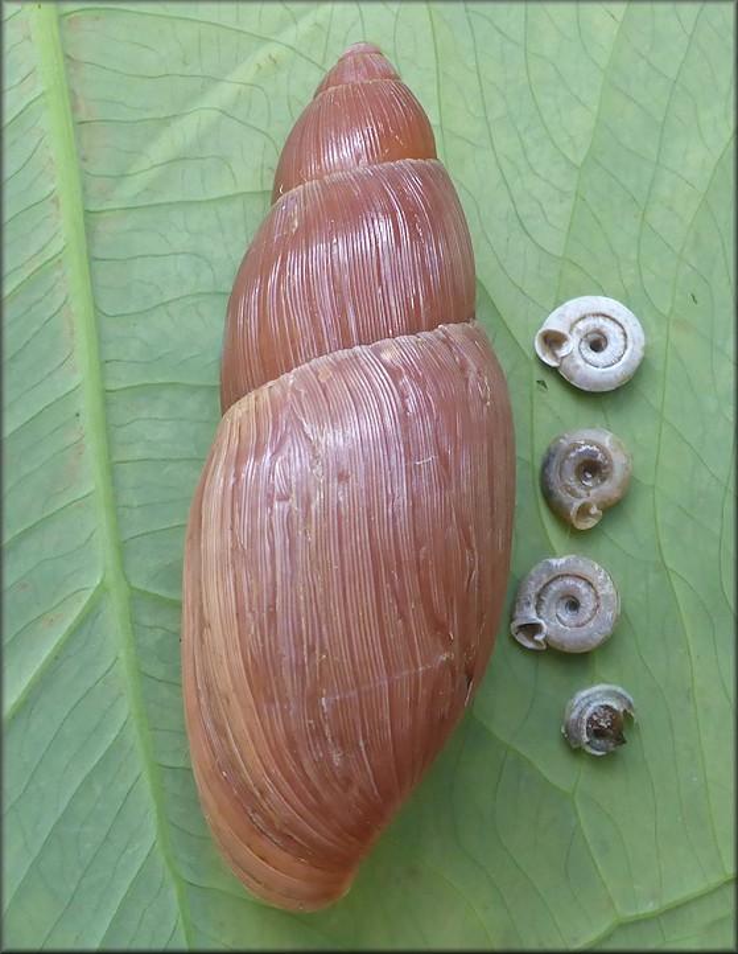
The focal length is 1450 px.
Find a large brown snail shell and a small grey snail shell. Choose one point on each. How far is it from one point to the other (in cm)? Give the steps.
Large brown snail shell: pixel (347, 500), depth ≈ 9.6 cm
Small grey snail shell: pixel (592, 342), depth ≈ 11.7 cm
Offset in the image plane ≈ 2.3 cm
Depth offset = 11.7 − 9.6 = 2.1 cm
Straight-line distance = √(offset in the image plane² + depth offset²) = √(2.3² + 2.1²) = 3.1 cm
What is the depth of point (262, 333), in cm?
10.1
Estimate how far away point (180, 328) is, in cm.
11.7
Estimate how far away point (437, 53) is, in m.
0.12
